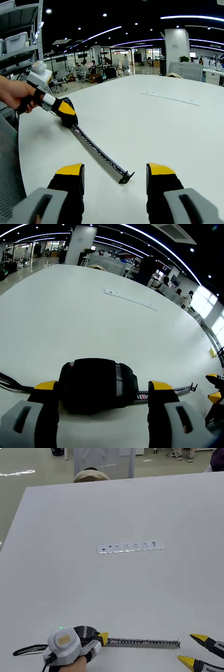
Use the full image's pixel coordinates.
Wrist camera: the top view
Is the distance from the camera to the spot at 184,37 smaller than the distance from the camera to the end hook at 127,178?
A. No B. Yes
A. No
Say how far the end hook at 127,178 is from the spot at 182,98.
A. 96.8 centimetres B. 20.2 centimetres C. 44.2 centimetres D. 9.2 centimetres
C. 44.2 centimetres
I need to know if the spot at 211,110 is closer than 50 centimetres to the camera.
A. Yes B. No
A. Yes
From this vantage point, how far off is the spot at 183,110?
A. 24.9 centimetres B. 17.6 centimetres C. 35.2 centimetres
C. 35.2 centimetres
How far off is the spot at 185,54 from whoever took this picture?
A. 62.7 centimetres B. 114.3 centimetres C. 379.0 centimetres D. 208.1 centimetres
C. 379.0 centimetres
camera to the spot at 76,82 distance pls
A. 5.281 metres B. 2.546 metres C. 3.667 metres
A. 5.281 metres
